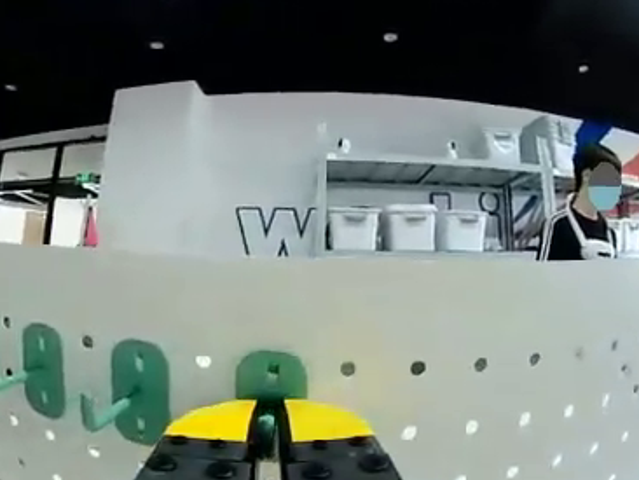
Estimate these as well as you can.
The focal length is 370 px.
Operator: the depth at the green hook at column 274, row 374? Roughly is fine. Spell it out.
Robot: Twelve centimetres.
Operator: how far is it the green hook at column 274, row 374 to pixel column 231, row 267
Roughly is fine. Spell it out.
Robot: Four centimetres.
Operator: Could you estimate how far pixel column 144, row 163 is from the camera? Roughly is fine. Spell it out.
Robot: Two hundred forty-eight centimetres.
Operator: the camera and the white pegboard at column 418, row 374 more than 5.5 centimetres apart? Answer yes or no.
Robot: Yes.
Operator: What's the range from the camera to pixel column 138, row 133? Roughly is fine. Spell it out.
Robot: Two hundred fifty-one centimetres.
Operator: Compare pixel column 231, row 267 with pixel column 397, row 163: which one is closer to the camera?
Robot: Pixel column 231, row 267.
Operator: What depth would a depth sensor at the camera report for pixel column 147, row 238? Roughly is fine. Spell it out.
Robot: Two hundred forty-one centimetres.
